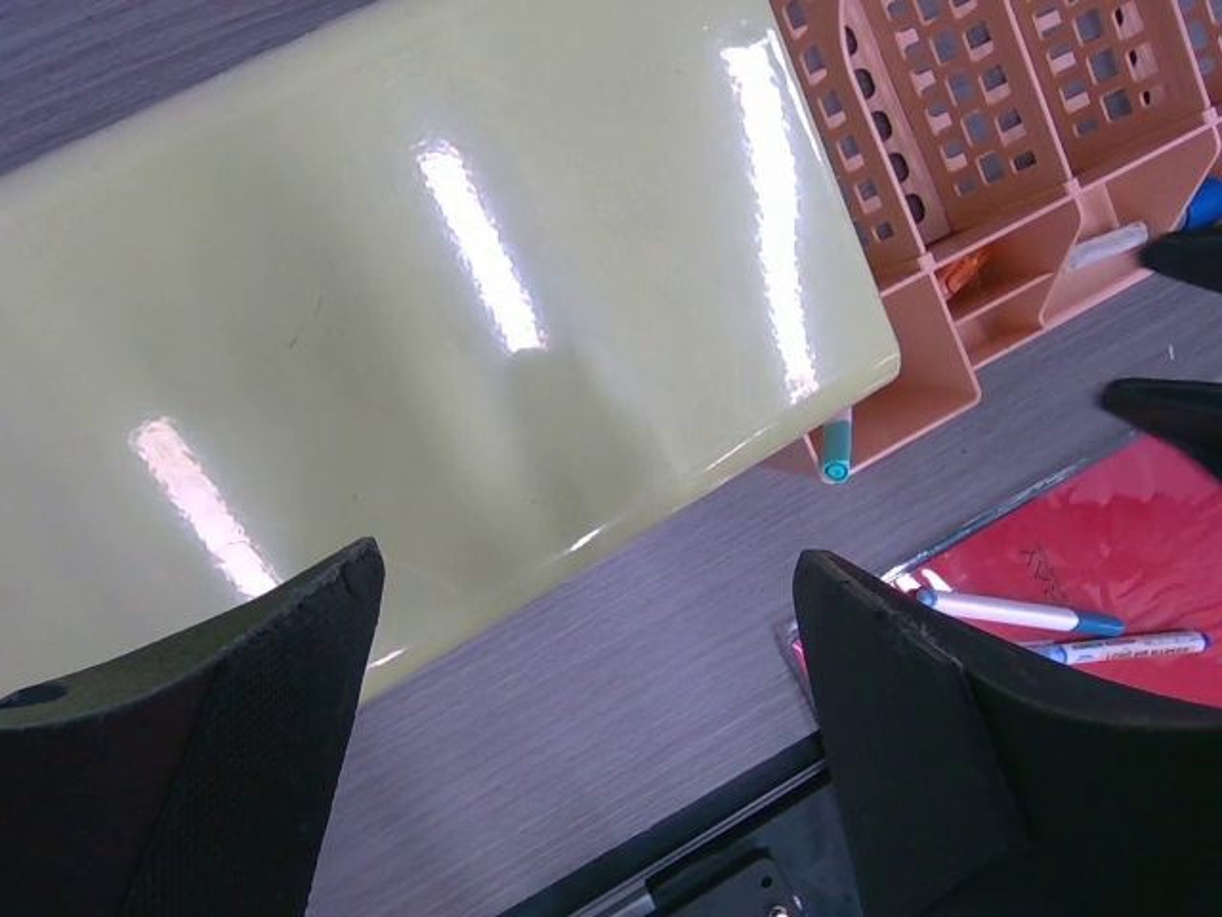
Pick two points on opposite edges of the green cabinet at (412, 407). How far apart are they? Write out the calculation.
True size ~ 14.2 cm
Opposite edges: (252, 64), (508, 610)
Size in pixels = sqrt((508 - 252)**2 + (610 - 64)**2) = 603 px
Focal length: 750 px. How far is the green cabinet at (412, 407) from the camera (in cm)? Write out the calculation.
Distance from the camera = focal length * true size / size in pixels = 750 * 14.2 / 603 = 17.7 cm
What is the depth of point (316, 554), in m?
0.182
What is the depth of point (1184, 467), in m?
0.447
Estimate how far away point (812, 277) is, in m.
0.205
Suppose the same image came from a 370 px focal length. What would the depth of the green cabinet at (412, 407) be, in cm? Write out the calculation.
Distance from the camera = focal length * true size / size in pixels = 370 * 14.2 / 603 = 8.7 cm
